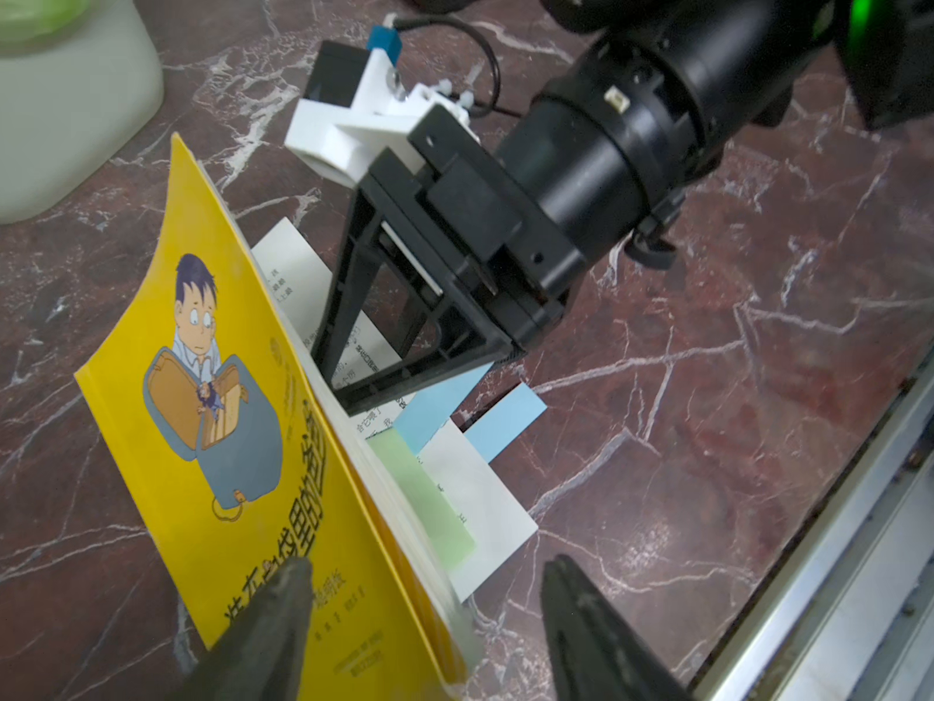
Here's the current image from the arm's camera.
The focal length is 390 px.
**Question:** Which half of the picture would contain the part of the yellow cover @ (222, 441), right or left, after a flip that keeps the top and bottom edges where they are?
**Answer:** Right

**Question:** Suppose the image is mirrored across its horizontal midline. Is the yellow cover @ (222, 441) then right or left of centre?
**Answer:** Left

